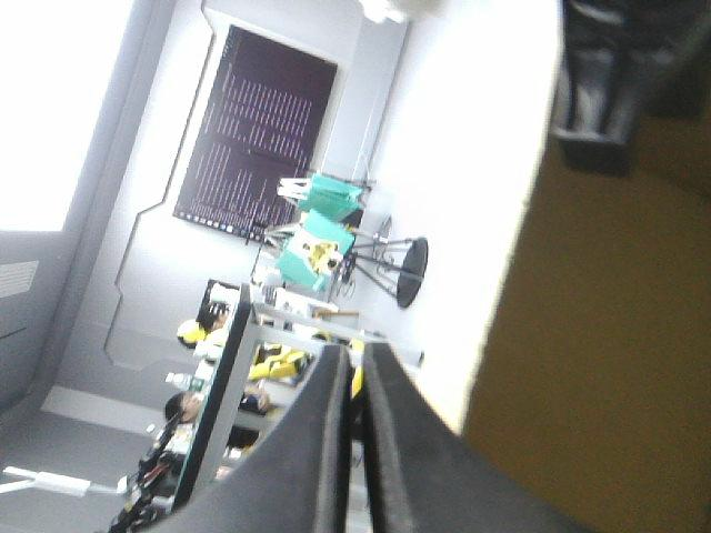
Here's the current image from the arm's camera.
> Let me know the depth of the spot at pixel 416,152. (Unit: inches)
That's 187.2 in.
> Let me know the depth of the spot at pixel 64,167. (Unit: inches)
That's 190.1 in.
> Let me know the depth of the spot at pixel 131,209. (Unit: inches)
That's 228.5 in.
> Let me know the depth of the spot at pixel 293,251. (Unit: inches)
That's 135.6 in.
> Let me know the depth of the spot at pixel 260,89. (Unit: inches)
That's 230.5 in.
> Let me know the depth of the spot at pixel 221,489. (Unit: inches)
That's 2.6 in.
